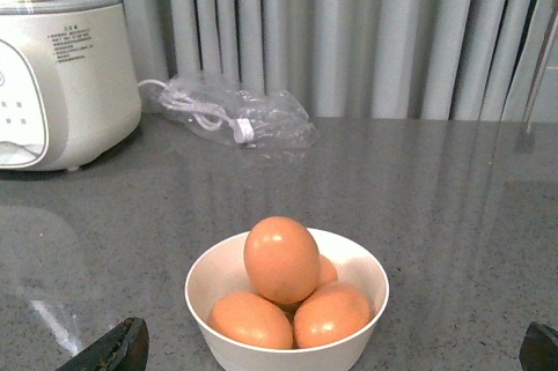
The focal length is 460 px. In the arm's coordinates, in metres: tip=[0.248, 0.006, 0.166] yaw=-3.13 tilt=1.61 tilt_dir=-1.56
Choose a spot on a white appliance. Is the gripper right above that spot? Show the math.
White appliance: pixel (28, 84)
Where the gripper would land: below the image
Error right in the image ~ -0.258 m
Error up in the image ~ 0.368 m
Image right, in the arm's axes = (cos(yaw), sin(yaw)) = (cos(-3.13), sin(-3.13)) = (-1.000, -0.012)
Image up, in the arm's axes = (-sin(yaw), cos(yaw)) = (0.012, -1.000)
Move = error right * image right + error up * image up = -0.258 * (-1.000, -0.012) + 0.368 * (0.012, -1.000) = (0.262, -0.365) m
Target = tip + move = (0.248, 0.006) + (0.262, -0.365) = (0.510, -0.359) m
Length of the move = sqrt(0.262**2 + (-0.365)**2) = 0.449 m
Lined up (within 0.02 m)? 0.449 >= 0.02, so no
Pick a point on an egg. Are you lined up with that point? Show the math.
Egg: pixel (337, 310)
Where the gripper would land: below the image
Error right in the image ~ 0.015 m
Error up in the image ~ 0.128 m
Image right, in the arm's axes = (cos(yaw), sin(yaw)) = (cos(-3.13), sin(-3.13)) = (-1.000, -0.012)
Image up, in the arm's axes = (-sin(yaw), cos(yaw)) = (0.012, -1.000)
Move = error right * image right + error up * image up = 0.015 * (-1.000, -0.012) + 0.128 * (0.012, -1.000) = (-0.013, -0.128) m
Target = tip + move = (0.248, 0.006) + (-0.013, -0.128) = (0.235, -0.122) m
Length of the move = sqrt((-0.013)**2 + (-0.128)**2) = 0.129 m
Lined up (within 0.02 m)? 0.129 >= 0.02, so no
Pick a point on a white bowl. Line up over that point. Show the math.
White bowl: pixel (215, 275)
Where the gripper would land: below the image
Error right in the image ~ -0.059 m
Error up in the image ~ 0.171 m
Image right, in the arm's axes = (cos(yaw), sin(yaw)) = (cos(-3.13), sin(-3.13)) = (-1.000, -0.012)
Image up, in the arm's axes = (-sin(yaw), cos(yaw)) = (0.012, -1.000)
Move = error right * image right + error up * image up = -0.059 * (-1.000, -0.012) + 0.171 * (0.012, -1.000) = (0.061, -0.170) m
Target = tip + move = (0.248, 0.006) + (0.061, -0.170) = (0.309, -0.164) m
Length of the move = sqrt(0.061**2 + (-0.170)**2) = 0.181 m
Already lined up (within 0.02 m)? 0.181 >= 0.02, so no
